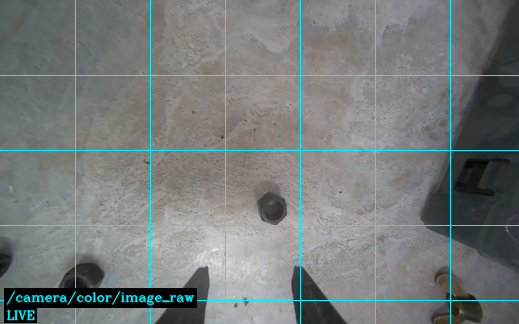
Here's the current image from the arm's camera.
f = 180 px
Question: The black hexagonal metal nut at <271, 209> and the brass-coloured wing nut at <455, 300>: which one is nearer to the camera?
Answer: The black hexagonal metal nut

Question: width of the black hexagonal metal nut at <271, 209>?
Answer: Roughly 0.023 metres

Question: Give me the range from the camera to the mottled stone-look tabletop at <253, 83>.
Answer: Roughly 0.137 metres

